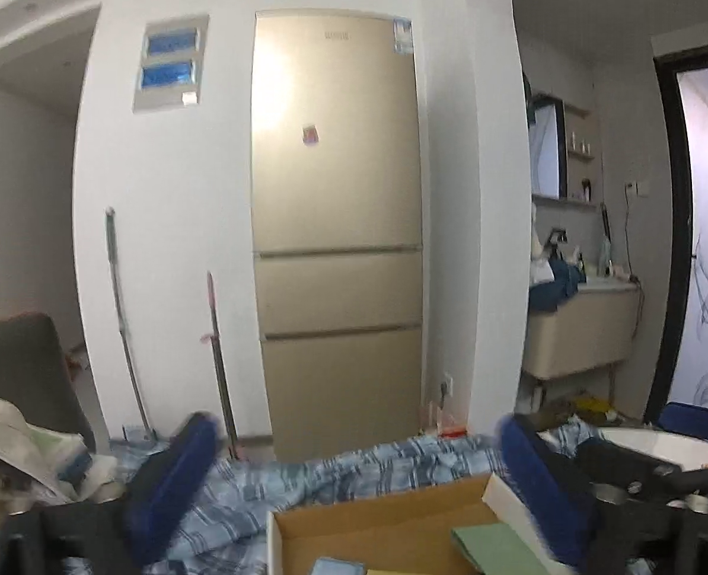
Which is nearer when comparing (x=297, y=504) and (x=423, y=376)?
(x=297, y=504)

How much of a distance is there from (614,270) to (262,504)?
204.3 cm

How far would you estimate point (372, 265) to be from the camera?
111.3cm

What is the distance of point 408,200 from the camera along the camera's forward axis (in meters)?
1.103

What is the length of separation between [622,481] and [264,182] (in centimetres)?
105.8

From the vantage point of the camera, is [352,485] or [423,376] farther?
[423,376]

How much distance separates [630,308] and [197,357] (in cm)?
210.8

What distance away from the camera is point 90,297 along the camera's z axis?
1.382 metres

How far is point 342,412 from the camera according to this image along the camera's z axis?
1.166 metres

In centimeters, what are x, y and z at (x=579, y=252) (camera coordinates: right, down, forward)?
(130.0, -22.6, 182.2)

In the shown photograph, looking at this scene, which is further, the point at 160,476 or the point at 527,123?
the point at 527,123

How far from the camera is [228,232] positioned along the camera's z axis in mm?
1488

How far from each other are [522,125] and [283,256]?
1.040 m

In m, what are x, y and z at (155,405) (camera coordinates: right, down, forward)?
(-0.972, 0.558, 1.516)

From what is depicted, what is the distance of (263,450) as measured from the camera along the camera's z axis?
1.548 m

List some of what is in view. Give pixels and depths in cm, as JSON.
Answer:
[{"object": "open cardboard box", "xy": [389, 524], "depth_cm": 31.6}, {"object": "blue plaid shirt", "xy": [217, 554], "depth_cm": 26.2}, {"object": "fridge", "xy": [336, 233], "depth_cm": 107.6}]

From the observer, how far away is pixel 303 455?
3.817 feet

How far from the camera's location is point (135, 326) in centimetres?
145.0
